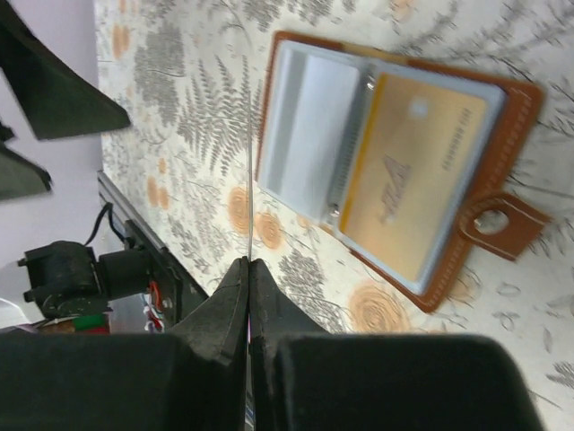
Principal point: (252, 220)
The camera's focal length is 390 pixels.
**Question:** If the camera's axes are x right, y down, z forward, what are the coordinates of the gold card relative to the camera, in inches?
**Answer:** [2.8, -1.1, 6.7]

